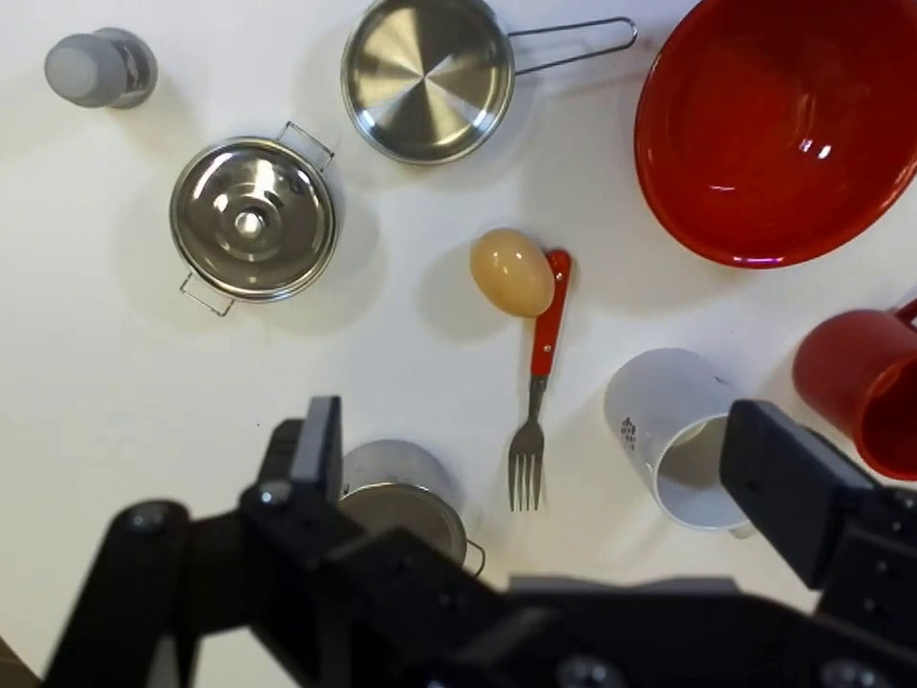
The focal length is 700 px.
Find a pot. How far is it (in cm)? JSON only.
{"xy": [393, 462], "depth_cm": 49.3}
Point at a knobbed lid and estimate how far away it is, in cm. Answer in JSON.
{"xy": [251, 222], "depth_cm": 42.1}
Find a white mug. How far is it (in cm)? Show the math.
Position in the image: (660, 411)
Opposite edges: (668, 347), (679, 523)
Size in pixels = √((679 - 668)² + (523 - 347)²) = 176 px
Actual size ≈ 11.8 cm
Distance = focal length × actual size / size in pixels = 700 × 11.8 / 176 = 46.9 cm
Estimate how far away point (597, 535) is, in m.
0.537
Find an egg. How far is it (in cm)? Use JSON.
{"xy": [511, 271], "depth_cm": 43.1}
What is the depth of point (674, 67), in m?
0.397
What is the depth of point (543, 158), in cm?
44.2
